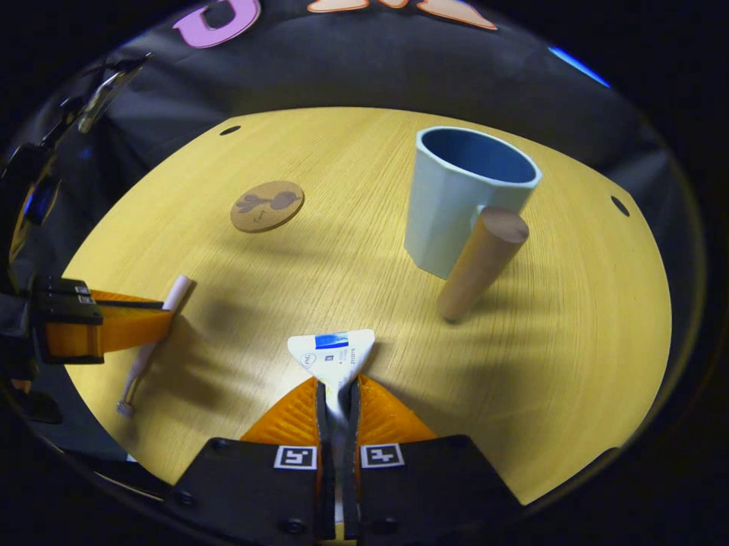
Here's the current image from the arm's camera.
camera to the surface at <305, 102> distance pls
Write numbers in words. Four hundred thirty-seven millimetres
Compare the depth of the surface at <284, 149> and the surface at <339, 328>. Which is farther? The surface at <284, 149>
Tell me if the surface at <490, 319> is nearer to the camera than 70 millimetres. No
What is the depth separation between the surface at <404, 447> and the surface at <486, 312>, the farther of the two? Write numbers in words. One hundred four millimetres
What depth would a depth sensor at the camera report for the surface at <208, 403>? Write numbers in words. One hundred thirty-two millimetres
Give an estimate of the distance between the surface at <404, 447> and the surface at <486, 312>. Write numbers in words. One hundred thirty-three millimetres
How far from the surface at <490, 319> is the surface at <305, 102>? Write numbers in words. Six hundred eighteen millimetres
